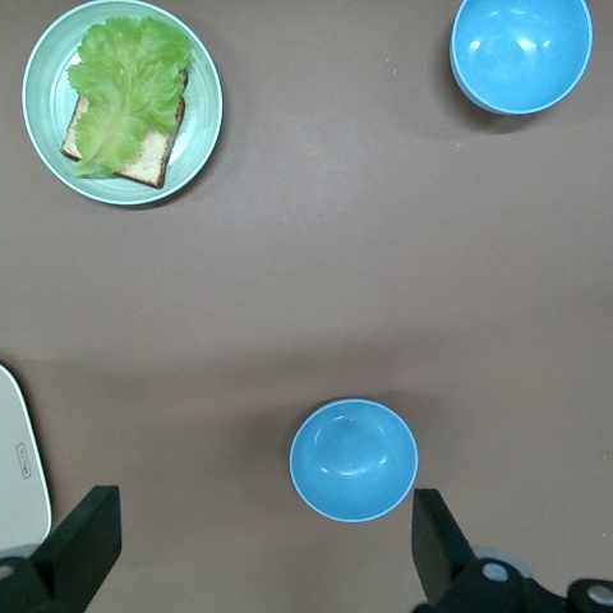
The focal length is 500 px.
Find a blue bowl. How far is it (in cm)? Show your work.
Position in the image: (519, 51)
Endpoints: (451, 57), (589, 57)
Apparent size = 589 - 451 = 138 px
Actual size: about 12.7 cm
Distance from the camera = focal length * actual size / apparent size = 500 * 12.7 / 138 = 46.0 cm
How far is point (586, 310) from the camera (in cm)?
54.7
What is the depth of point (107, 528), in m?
0.14
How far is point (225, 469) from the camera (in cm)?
56.7
